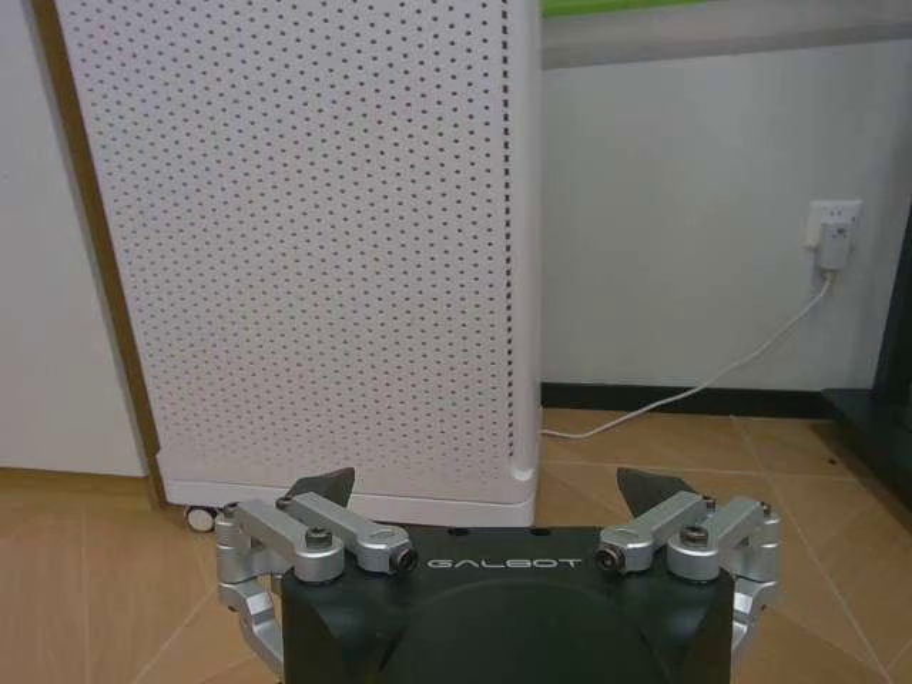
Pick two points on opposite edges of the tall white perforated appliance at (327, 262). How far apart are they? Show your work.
Physical size ≈ 53.6 cm
Edge pixels: (118, 262), (536, 262)
Size in pixels = 536 - 118 = 418 px
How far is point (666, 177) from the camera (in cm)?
104.3
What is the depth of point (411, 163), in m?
0.612
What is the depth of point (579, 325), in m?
1.170
